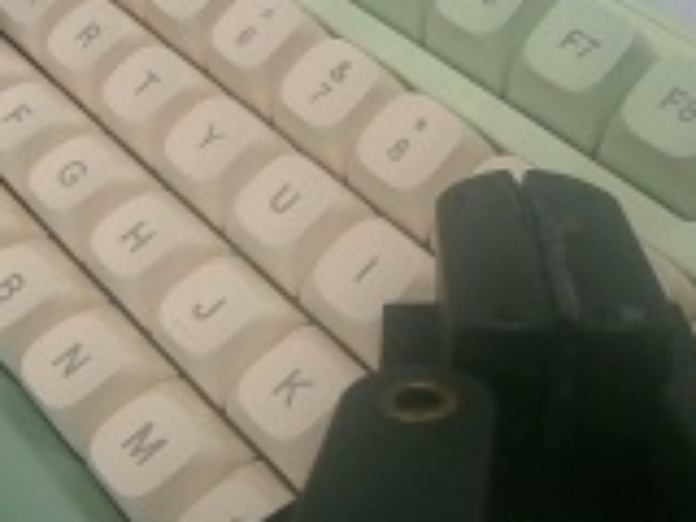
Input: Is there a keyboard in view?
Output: yes
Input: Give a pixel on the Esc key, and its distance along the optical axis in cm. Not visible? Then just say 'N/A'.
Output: N/A
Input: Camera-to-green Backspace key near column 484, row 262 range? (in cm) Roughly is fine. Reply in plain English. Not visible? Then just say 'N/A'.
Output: N/A
